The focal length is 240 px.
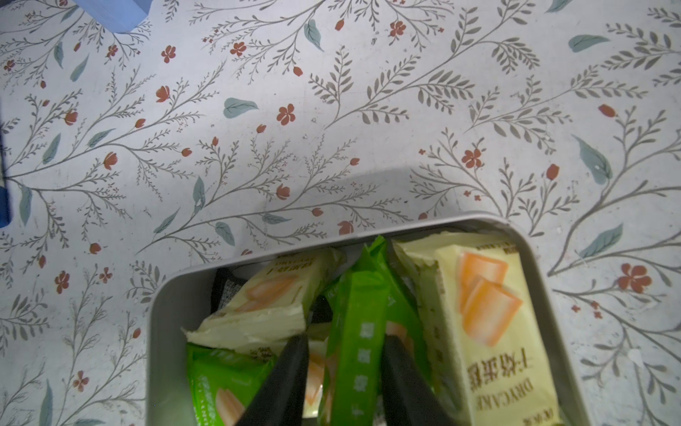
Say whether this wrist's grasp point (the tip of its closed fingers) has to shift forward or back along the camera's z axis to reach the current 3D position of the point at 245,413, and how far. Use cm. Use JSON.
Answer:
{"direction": "back", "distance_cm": 3.5}

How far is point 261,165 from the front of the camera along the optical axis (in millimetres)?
190

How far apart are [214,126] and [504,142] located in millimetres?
224

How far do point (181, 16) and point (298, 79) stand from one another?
0.489 ft

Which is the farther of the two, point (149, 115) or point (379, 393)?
point (149, 115)

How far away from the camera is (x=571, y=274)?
0.140 meters

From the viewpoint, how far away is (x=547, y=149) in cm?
15.3

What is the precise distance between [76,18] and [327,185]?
34.3cm

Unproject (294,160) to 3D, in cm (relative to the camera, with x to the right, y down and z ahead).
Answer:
(-3.5, -3.8, 18.5)

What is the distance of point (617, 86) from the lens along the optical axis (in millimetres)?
152

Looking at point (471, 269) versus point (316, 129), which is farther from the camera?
point (316, 129)

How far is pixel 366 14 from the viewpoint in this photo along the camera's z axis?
196 mm

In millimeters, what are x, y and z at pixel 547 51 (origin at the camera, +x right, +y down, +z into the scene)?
(143, -105, 164)

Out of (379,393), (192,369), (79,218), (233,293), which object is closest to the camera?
(379,393)

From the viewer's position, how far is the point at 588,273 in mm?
138

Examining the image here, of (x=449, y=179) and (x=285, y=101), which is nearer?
(x=449, y=179)

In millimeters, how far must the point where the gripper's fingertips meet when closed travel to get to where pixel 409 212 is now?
97

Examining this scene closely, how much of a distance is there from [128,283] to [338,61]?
0.241 metres

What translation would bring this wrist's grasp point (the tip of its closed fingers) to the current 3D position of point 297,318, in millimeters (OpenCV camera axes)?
(-18, -9, 4)

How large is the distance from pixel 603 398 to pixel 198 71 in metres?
0.356

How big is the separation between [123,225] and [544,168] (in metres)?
0.323

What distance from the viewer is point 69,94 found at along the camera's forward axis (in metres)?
0.244

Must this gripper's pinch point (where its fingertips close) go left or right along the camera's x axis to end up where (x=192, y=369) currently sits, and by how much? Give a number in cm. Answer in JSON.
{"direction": "left", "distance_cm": 7.9}

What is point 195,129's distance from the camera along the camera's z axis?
20.8 cm

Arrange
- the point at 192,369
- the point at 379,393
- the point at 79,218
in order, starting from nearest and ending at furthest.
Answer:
the point at 379,393
the point at 192,369
the point at 79,218

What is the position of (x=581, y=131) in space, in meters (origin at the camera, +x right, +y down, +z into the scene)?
(0.154, -0.048, 0.152)

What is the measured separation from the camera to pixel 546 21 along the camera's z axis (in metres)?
0.168
